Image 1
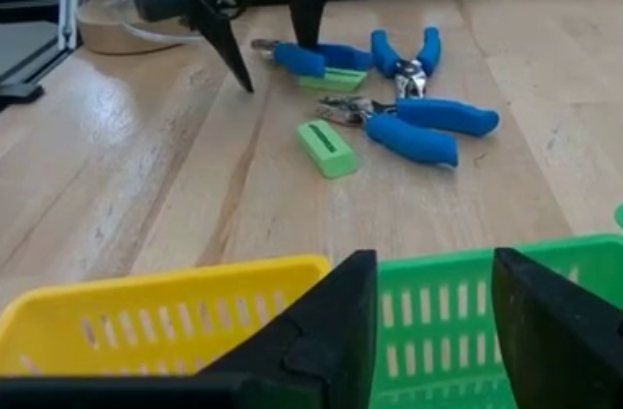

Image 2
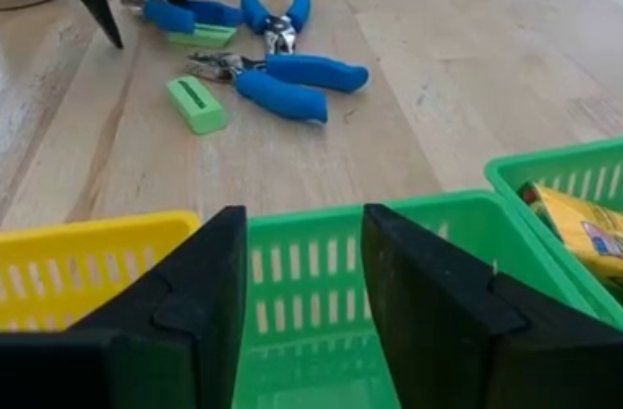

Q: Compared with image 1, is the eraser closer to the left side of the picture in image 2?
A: yes
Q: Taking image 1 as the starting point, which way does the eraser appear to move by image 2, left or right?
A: left
